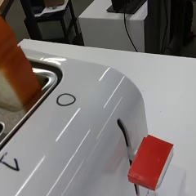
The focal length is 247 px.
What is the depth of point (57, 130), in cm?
14.3
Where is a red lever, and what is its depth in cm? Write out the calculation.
Position in the image: (149, 162)
Opposite edges: (140, 185), (160, 140)
Span in pixels = √((160 − 140)² + (185 − 140)²) = 49 px
Physical span ≈ 3.4 cm
Distance from the camera = focal length × physical span / span in pixels = 247 × 3.4 / 49 = 17.1 cm
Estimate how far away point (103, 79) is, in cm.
16.7
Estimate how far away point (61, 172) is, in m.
0.129
